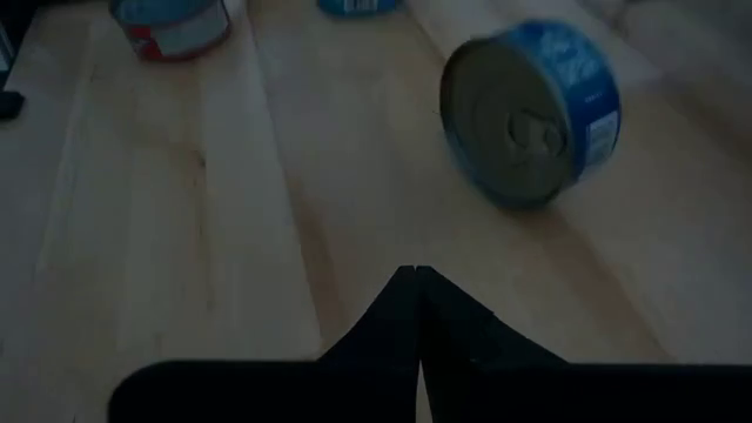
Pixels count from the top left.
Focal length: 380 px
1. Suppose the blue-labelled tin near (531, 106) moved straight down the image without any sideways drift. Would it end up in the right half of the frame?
Yes.
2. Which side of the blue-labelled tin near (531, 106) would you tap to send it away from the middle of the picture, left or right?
Left.
